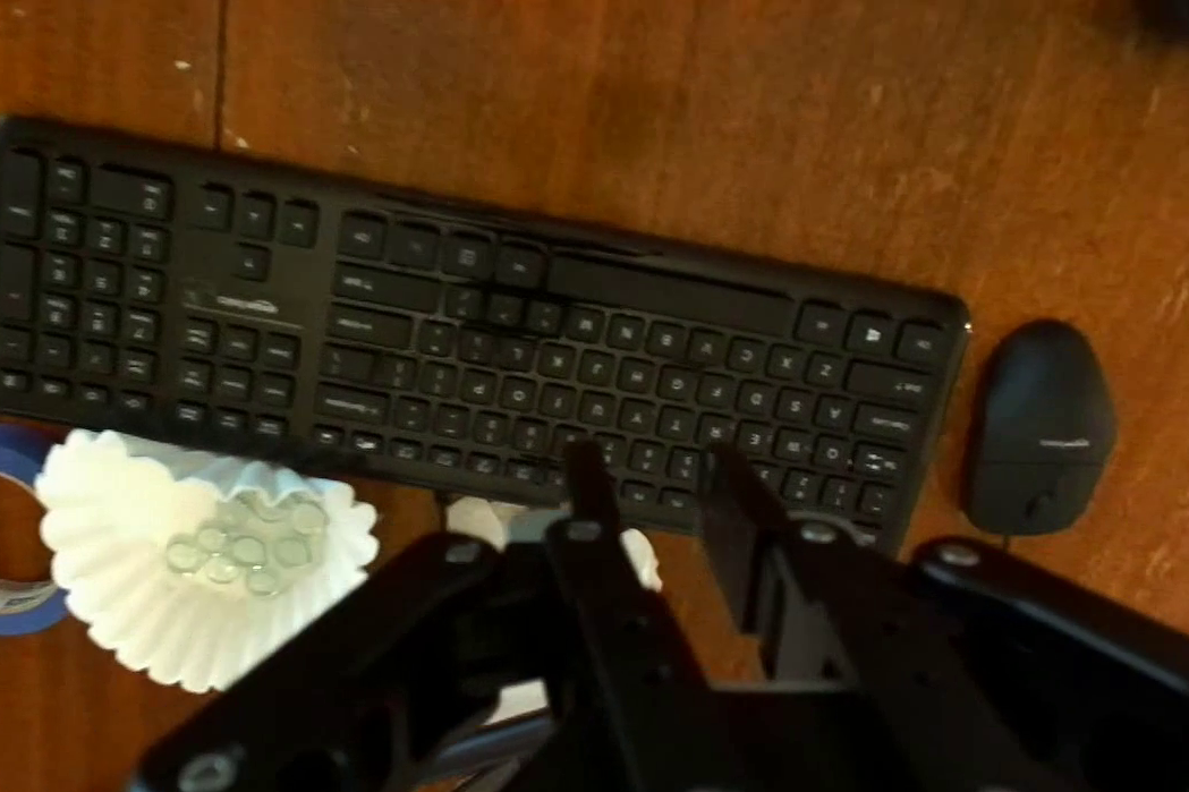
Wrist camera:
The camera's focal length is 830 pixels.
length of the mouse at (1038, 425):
10.4 cm.
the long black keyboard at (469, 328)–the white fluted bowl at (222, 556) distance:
18.2 cm.
